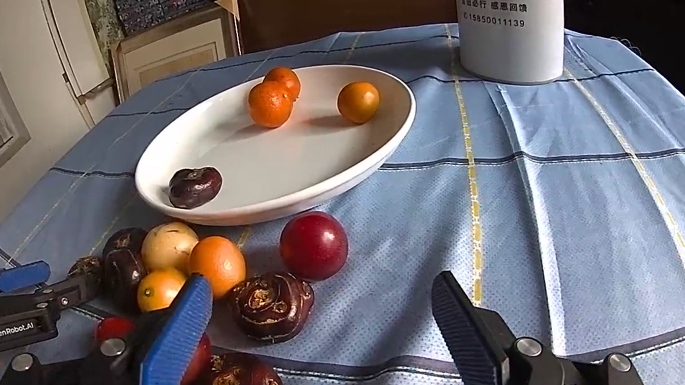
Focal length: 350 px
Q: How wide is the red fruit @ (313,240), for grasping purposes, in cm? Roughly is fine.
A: 4 cm
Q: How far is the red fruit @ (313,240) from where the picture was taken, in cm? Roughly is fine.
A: 19 cm
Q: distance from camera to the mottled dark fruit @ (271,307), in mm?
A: 167 mm
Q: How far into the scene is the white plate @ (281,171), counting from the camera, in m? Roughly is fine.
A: 0.29 m
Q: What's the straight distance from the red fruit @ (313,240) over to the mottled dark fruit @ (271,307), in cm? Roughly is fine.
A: 4 cm
